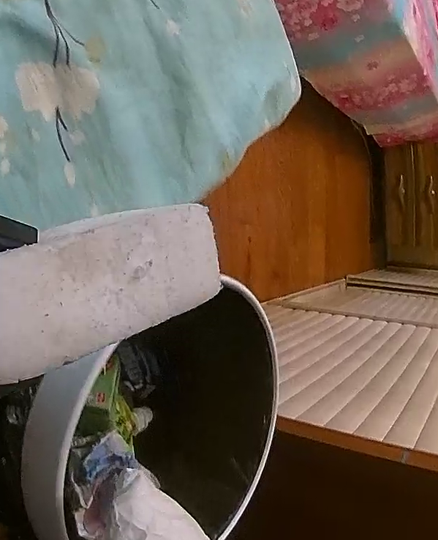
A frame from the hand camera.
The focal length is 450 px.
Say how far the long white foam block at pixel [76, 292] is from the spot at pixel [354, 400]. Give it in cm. 56.2 cm.
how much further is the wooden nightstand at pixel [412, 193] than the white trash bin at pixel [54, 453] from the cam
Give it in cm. 174.5 cm.
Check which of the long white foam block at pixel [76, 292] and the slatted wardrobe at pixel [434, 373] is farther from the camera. The slatted wardrobe.
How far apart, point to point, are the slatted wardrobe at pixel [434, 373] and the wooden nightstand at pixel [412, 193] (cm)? 140.0 cm.
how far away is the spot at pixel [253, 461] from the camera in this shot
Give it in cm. 29.9 cm.
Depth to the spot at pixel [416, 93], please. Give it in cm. 120.4 cm.
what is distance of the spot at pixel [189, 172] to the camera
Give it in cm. 27.4 cm.
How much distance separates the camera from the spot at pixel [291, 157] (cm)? 138.5 cm.
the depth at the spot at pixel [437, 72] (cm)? 125.9 cm.
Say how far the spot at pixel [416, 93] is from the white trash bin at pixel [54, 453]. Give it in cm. 137.4 cm.
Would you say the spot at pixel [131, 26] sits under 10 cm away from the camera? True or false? False.
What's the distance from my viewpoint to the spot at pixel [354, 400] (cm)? 59.1 cm.
